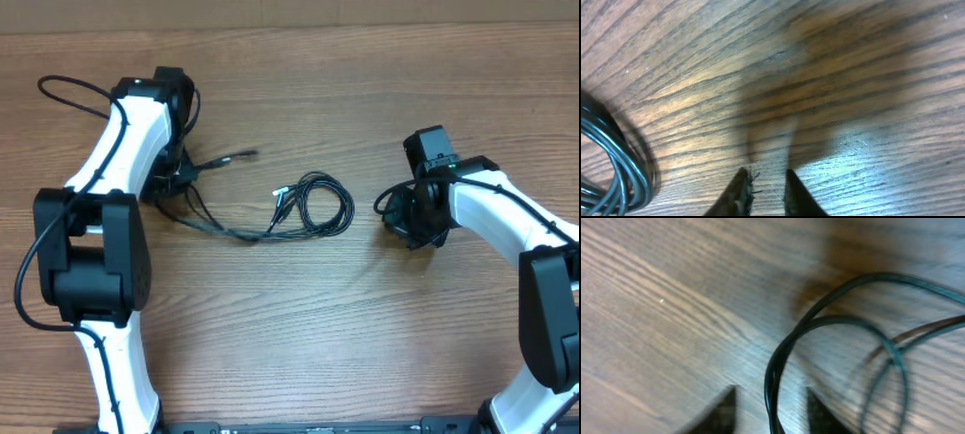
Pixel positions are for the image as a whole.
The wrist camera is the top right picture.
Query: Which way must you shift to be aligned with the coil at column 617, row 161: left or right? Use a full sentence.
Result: Horizontally, the coil at column 617, row 161 is offset from the gripper to the left.
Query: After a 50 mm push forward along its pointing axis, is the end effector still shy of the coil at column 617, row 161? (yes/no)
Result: No.
